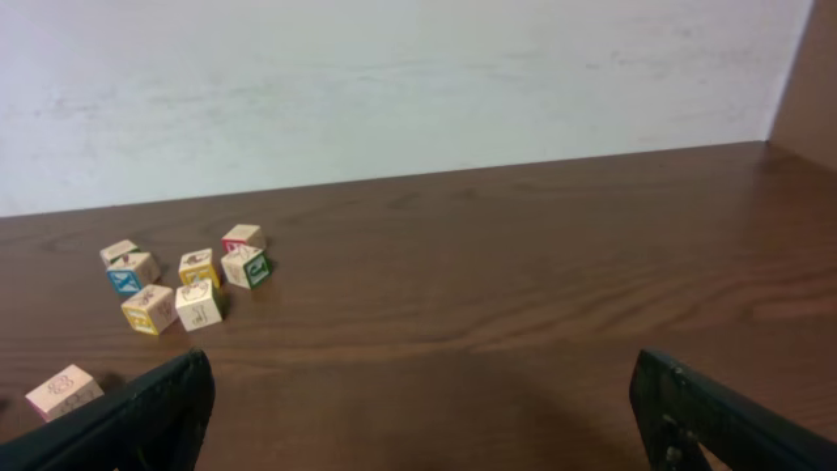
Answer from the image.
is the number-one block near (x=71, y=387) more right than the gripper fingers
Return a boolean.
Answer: False
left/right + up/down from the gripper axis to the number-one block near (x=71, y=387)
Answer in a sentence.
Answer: Move the gripper 9.2 in left and 5.6 in down.
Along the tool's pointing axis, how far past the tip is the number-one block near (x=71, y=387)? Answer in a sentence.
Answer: That'd be 5.6 in.
